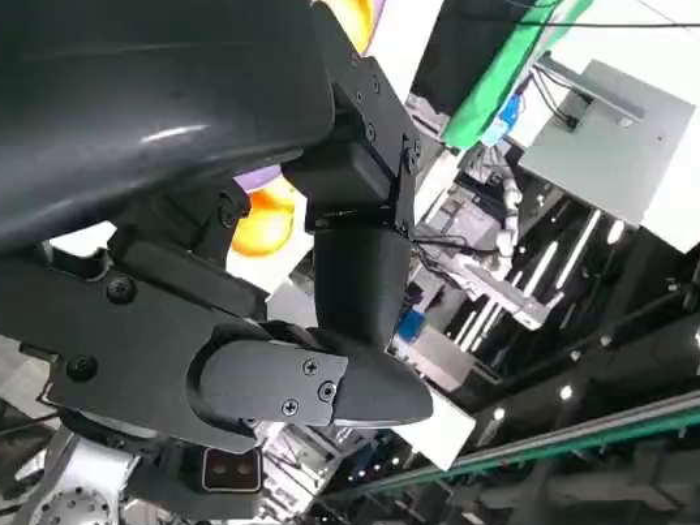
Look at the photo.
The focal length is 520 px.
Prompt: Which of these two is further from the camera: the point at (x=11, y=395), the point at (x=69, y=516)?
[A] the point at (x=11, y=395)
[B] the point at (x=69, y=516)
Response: [A]

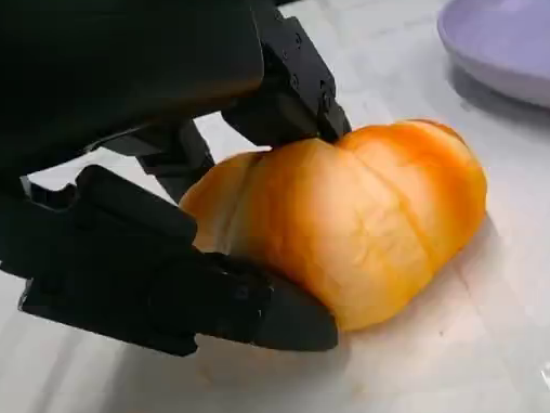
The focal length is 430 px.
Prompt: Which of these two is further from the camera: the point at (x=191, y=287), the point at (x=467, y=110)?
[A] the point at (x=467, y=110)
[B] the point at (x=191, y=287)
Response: [A]

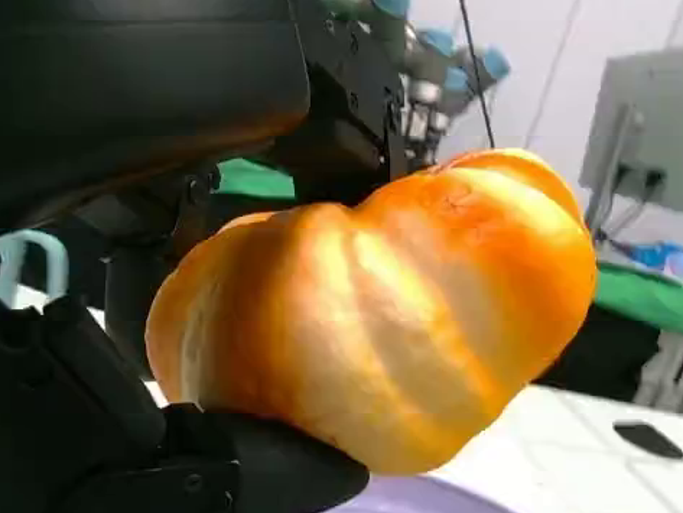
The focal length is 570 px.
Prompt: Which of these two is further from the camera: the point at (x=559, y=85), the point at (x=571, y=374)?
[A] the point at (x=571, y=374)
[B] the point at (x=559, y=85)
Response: [B]

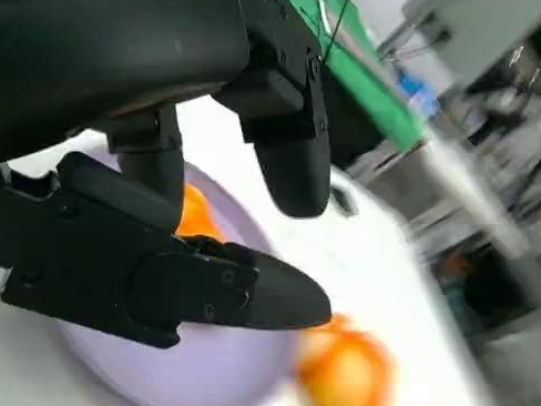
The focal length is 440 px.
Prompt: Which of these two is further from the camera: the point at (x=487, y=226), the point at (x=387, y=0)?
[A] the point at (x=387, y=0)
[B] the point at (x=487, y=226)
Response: [A]

